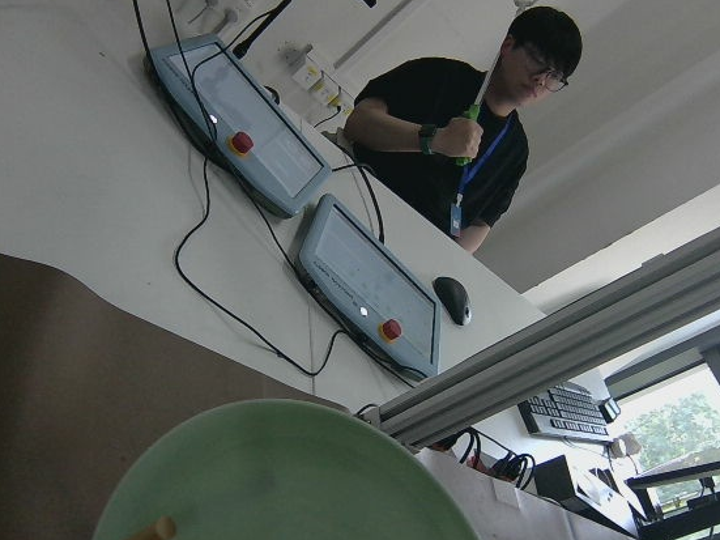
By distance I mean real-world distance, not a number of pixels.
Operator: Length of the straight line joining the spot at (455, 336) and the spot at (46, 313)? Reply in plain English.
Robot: Straight line: 34 inches.
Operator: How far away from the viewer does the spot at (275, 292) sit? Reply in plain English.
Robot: About 32 inches from the camera.
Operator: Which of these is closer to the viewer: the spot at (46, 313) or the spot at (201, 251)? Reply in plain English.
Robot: Pretty sure it's the spot at (46, 313).
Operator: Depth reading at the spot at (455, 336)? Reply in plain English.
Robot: 46 inches.
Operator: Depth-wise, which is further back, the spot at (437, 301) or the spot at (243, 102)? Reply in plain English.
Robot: It's the spot at (437, 301).
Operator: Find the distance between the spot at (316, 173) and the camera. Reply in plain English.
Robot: 40 inches from the camera.
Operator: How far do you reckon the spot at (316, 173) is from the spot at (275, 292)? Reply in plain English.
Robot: I'd say 11 inches.
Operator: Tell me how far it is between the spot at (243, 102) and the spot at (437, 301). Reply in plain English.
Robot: About 19 inches apart.
